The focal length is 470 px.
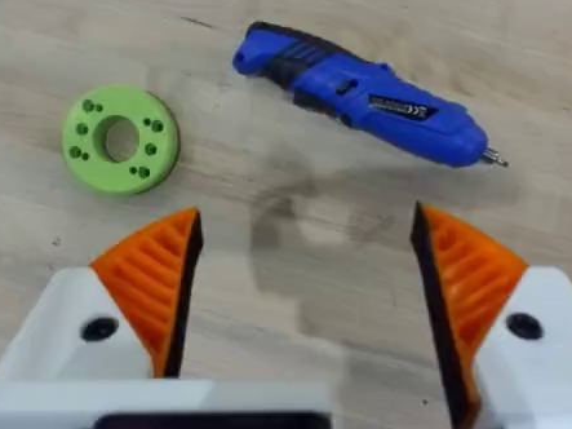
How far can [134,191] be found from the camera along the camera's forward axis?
380 millimetres

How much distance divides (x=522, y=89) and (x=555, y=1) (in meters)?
0.08

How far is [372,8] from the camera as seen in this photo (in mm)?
380

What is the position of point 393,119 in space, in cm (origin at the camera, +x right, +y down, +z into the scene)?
(7.6, -6.8, 33.3)

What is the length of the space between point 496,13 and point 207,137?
257 millimetres

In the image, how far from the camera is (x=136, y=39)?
39.1cm

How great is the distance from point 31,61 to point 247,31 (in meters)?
0.19

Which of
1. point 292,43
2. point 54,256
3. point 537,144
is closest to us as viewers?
point 292,43

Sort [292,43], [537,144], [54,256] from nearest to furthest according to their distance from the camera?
1. [292,43]
2. [537,144]
3. [54,256]

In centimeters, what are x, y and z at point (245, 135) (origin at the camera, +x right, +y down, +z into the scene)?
(-3.3, -6.6, 38.8)

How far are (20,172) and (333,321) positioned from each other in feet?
0.95

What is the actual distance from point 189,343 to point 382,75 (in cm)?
26.1

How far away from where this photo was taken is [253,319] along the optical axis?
391 mm

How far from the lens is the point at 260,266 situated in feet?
1.28

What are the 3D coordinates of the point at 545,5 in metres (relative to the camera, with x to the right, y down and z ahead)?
(0.211, -0.170, 0.372)

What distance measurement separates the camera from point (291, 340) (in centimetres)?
39.0

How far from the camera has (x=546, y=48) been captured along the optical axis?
37.3 centimetres

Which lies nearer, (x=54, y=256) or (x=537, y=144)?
(x=537, y=144)

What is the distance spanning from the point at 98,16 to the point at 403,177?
28.5 centimetres

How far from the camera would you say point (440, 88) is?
379 mm

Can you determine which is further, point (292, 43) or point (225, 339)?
point (225, 339)

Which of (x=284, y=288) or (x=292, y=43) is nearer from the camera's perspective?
(x=292, y=43)

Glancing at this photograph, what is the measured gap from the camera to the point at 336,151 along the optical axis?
0.39 metres
